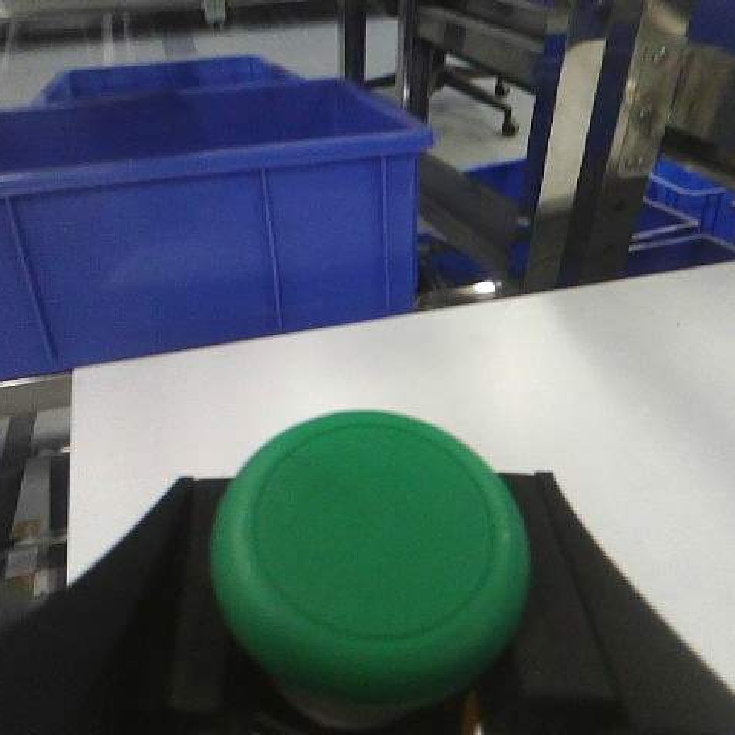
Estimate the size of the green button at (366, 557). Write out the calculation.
Physical size ≈ 3.6 cm
Opposite edges: (218, 518), (525, 599)
Size in the image = √((525 - 218)² + (599 - 518)²) = 318 px
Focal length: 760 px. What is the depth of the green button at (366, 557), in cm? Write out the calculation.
Depth = focal length × physical size / size in the image = 760 × 3.6 / 318 = 8.6 cm
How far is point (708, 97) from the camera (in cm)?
65.0
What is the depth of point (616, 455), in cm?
50.3
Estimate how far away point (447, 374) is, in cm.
56.6
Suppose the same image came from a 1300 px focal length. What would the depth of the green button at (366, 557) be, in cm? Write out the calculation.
Depth = focal length × physical size / size in the image = 1300 × 3.6 / 318 = 14.7 cm
